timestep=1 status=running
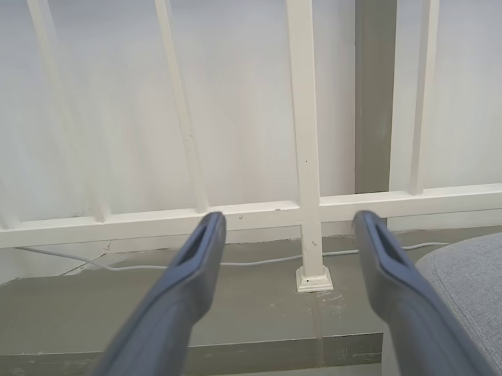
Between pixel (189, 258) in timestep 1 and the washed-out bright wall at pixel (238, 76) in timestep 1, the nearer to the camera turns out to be pixel (189, 258) in timestep 1.
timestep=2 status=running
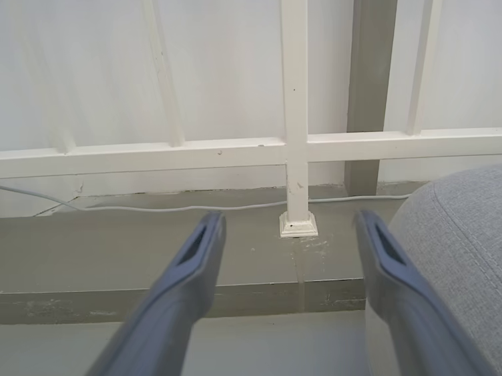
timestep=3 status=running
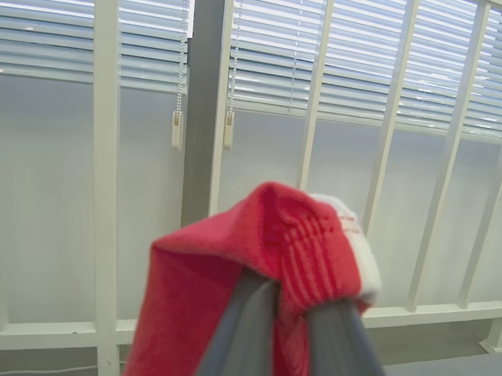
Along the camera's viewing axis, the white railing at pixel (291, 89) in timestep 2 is 51.5 cm out.
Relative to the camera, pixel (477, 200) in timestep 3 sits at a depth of 96.6 cm.
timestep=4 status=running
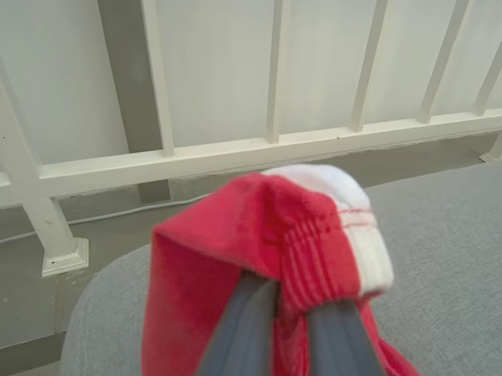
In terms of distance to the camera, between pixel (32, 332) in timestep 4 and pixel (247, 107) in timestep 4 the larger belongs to pixel (247, 107) in timestep 4.
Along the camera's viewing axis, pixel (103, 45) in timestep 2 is 74.7 cm out.
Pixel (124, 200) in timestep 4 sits 66.7 cm from the camera.
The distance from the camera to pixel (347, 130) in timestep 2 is 75.5 cm.
